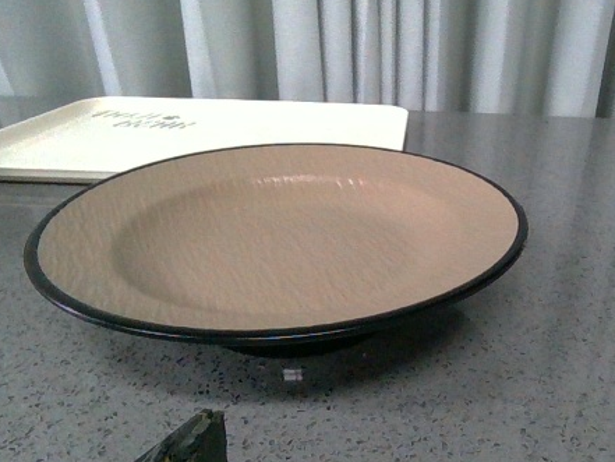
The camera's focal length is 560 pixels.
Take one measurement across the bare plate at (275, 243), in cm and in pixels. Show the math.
Actual size: about 20.4 cm
Edges: (25, 259), (526, 231)
Size in pixels = sqrt((526 - 25)^2 + (259 - 231)^2) = 502 px
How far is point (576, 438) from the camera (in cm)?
20.5
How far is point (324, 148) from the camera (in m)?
0.351
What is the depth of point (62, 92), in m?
0.751
